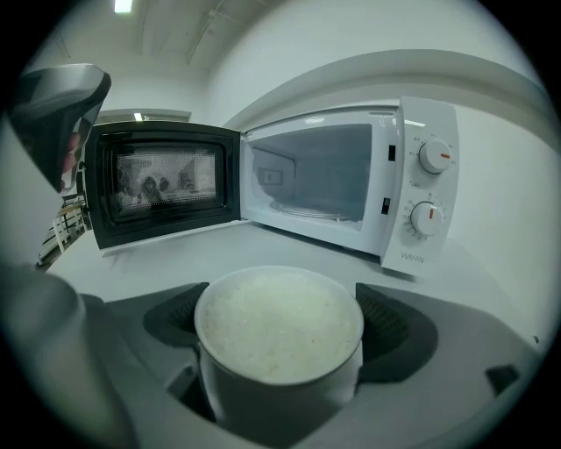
Input: Looking at this photo, is point (331, 234) or point (263, 141) farther from where the picture was taken?
Output: point (263, 141)
Input: Looking at this photo, is point (209, 175) or point (360, 235) farther from where the picture was taken?
Output: point (209, 175)
Input: Looking at this photo, is point (310, 146) or point (166, 227) farther from where the picture was taken?
Output: point (310, 146)
Input: the depth at point (166, 167)?
Output: 0.204 meters
Input: Determine the distance from point (166, 167) to point (331, 234).
Output: 0.347 meters
